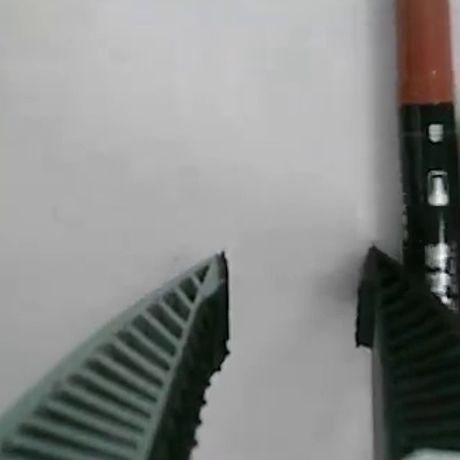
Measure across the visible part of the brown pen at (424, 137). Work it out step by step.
Real size ≈ 1.2 cm
Opposite edges: (399, 138), (455, 136)
Apparent size = √((455 - 399)² + (138 - 136)²) = 56 px
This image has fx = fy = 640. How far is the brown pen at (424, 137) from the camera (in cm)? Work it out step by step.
Distance = focal length · real size / apparent size = 640 · 1.2 / 56 = 13.7 cm
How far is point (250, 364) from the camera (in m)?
0.154
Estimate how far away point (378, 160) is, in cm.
14.5
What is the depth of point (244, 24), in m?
0.146
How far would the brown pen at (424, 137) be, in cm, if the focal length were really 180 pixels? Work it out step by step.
Distance = focal length · real size / apparent size = 180 · 1.2 / 56 = 3.9 cm
